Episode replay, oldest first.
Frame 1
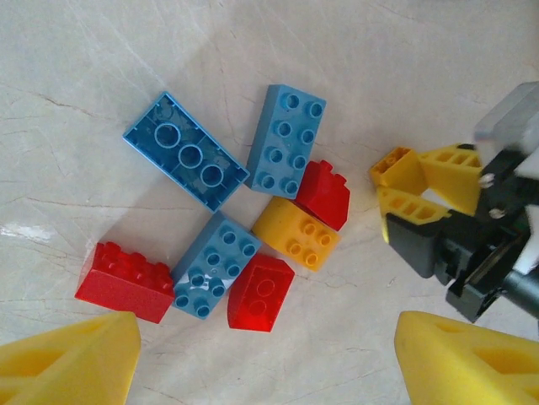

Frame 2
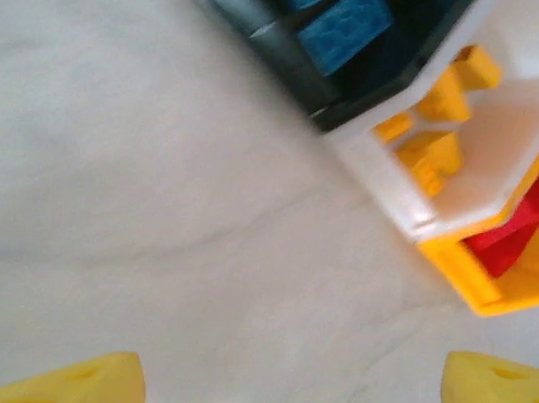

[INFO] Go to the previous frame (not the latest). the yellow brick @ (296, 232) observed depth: 220 mm.
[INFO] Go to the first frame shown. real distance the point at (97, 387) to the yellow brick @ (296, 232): 160 mm.
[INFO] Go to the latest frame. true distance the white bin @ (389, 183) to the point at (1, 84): 238 mm.
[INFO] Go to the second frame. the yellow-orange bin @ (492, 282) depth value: 364 mm.
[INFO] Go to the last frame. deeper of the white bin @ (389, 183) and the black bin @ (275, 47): The white bin.
